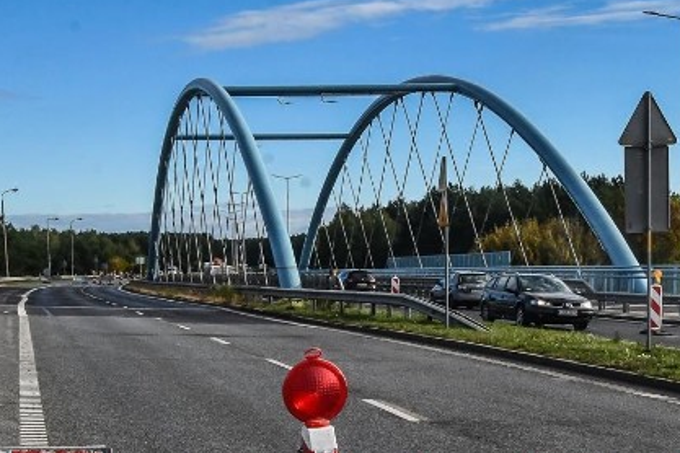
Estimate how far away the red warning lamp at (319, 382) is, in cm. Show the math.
Opposite edges: (338, 366), (291, 416)
Physical span ≈ 17.9 cm
Span in the image = √((338 − 291)² + (416 − 366)²) = 69 px
Focal length ≈ 1510 px
Depth = focal length × physical span ÷ span in the image = 1510 × 17.9 ÷ 69 = 391.7 cm
